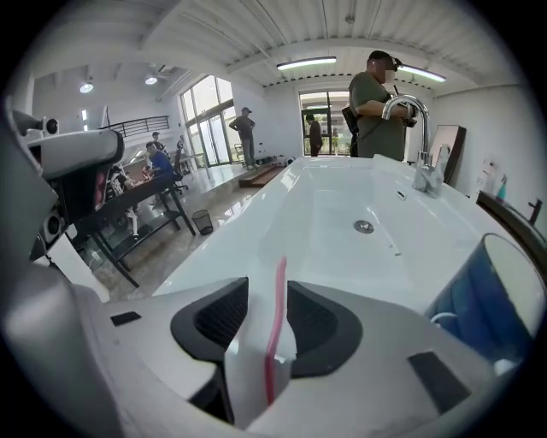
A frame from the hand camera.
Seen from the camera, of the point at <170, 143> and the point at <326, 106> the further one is the point at <170, 143>.
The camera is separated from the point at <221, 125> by 15.0 feet.
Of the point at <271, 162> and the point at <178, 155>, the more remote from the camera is the point at <271, 162>.
